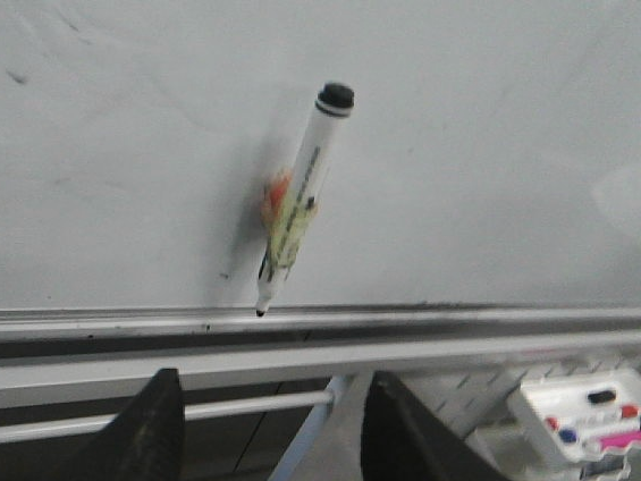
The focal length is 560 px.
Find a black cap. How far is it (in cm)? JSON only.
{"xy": [337, 95], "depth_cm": 22.5}
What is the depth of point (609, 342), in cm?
55.8
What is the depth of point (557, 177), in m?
0.345
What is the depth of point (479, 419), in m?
0.603
